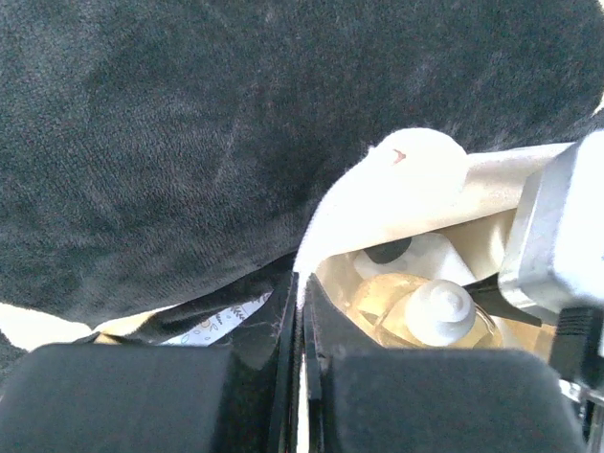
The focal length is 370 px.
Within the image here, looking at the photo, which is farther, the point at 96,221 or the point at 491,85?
the point at 491,85

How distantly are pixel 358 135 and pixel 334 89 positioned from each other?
2.7 cm

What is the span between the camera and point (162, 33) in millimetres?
139

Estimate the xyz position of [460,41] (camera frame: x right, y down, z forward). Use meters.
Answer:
(0.074, -0.087, 0.173)

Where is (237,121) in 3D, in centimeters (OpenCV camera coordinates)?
(-2.7, -4.5, 15.8)

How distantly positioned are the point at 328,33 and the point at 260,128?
0.158ft

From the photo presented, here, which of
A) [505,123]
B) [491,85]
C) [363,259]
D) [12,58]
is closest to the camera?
[12,58]

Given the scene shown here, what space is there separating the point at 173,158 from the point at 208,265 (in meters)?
0.077

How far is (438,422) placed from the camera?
0.029 meters

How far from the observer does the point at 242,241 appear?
209mm

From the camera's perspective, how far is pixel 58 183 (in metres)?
0.150

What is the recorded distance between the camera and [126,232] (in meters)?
0.173

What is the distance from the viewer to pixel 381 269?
0.824 feet

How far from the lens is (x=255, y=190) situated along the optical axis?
0.182 meters

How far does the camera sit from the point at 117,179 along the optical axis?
6.14 inches

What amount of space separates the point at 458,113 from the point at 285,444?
181mm

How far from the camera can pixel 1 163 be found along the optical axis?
0.464ft

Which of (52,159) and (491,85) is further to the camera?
(491,85)

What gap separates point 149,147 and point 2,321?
120 millimetres

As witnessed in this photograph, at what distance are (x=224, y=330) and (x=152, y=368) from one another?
35.1cm

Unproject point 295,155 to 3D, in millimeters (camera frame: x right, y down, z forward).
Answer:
(-3, -33, 177)

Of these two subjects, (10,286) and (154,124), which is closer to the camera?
(154,124)

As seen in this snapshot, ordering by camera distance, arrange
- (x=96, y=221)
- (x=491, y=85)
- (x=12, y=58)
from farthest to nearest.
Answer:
1. (x=491, y=85)
2. (x=96, y=221)
3. (x=12, y=58)
